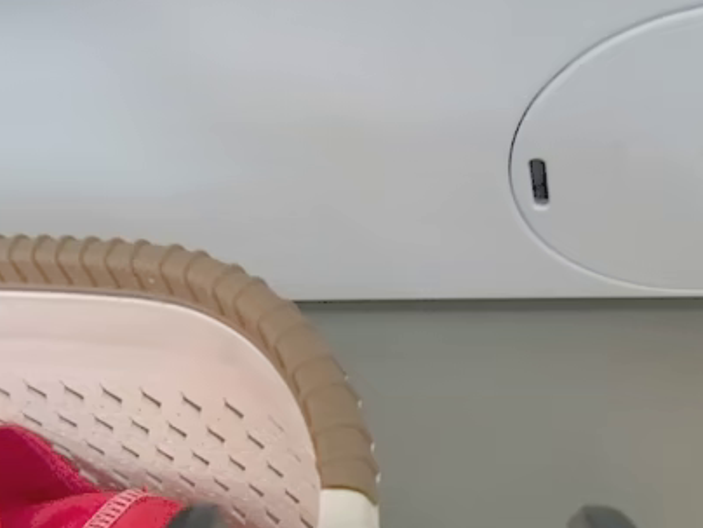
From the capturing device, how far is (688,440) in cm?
28.4

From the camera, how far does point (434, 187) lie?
291mm

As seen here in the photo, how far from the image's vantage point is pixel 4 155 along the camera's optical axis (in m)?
0.316

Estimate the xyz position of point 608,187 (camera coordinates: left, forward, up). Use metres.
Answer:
(-0.080, 0.276, 0.023)

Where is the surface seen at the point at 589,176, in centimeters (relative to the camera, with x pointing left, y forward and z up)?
(-7.3, 27.4, 2.6)

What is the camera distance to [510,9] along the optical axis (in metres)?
0.231

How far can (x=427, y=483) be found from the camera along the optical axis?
29.9 cm

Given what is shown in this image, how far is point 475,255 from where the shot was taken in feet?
1.035

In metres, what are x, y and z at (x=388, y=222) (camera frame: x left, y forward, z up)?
(-0.012, 0.309, 0.014)

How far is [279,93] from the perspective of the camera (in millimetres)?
268

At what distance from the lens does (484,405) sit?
0.313 m

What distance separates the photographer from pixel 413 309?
345 millimetres

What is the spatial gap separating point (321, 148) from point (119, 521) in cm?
13.1
